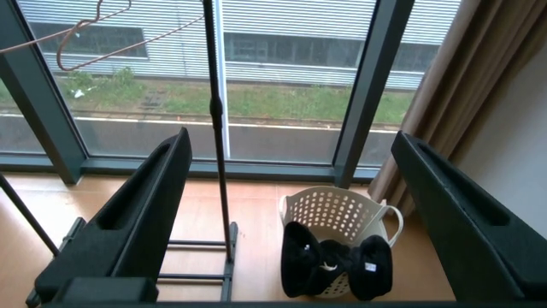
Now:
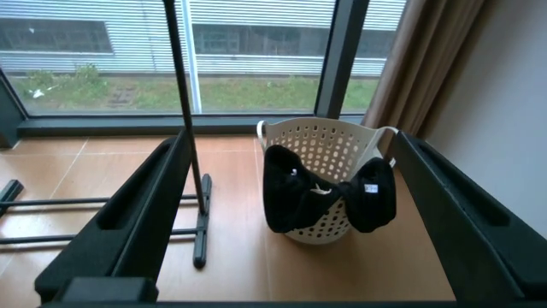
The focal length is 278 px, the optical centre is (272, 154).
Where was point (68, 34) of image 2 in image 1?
[105, 40]
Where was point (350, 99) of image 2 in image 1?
[377, 111]
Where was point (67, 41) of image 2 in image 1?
[103, 46]
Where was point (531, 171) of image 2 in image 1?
out of view
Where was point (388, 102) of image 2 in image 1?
[414, 126]
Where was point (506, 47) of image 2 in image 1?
out of view
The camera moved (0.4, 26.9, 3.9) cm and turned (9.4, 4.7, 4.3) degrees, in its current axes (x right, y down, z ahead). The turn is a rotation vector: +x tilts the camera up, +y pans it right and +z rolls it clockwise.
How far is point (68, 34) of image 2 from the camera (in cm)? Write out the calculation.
Match in image 1: (105, 40)
Lens distortion: small
Without the rotation = (105, 40) rotated by (-9.4, -4.7, -4.3) degrees = (75, 99)
Shift in y = 99 − 34 = 65 px
Pixels from centre = 99 − 154 = -55 px
Depth = (focal length × move down − pixels from centre × move ahead) / shift = (278 × 26.9 − (-55) × 3.9) / 65 = (7478.2 − (-214.5)) / 65 = 7692.7 / 65 = 118.3 cm
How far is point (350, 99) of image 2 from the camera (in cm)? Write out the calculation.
Match in image 1: (377, 111)
Lens distortion: small
Without the rotation = (377, 111) rotated by (-9.4, -4.7, -4.3) degrees = (349, 151)
Shift in y = 151 − 99 = 52 px
Pixels from centre = 151 − 154 = -3 px
Depth = (focal length × move down − pixels from centre × move ahead) / shift = (278 × 26.9 − (-3) × 3.9) / 52 = (7478.2 − (-11.7)) / 52 = 7489.9 / 52 = 144.0 cm
